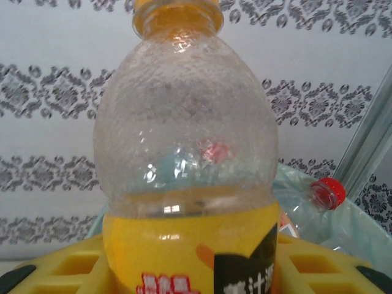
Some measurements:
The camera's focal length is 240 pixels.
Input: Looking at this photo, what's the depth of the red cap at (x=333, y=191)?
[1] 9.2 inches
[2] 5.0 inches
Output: [1] 9.2 inches
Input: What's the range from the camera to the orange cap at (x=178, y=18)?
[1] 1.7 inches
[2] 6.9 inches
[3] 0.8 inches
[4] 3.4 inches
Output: [4] 3.4 inches
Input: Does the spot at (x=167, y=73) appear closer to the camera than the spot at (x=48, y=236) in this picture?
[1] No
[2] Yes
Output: [2] Yes
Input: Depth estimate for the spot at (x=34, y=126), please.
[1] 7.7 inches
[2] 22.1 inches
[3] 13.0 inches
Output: [3] 13.0 inches
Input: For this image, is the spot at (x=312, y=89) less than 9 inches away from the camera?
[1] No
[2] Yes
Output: [1] No
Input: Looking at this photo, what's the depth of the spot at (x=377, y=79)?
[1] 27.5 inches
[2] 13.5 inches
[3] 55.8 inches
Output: [2] 13.5 inches
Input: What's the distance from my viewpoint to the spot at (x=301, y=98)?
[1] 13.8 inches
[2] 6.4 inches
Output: [1] 13.8 inches
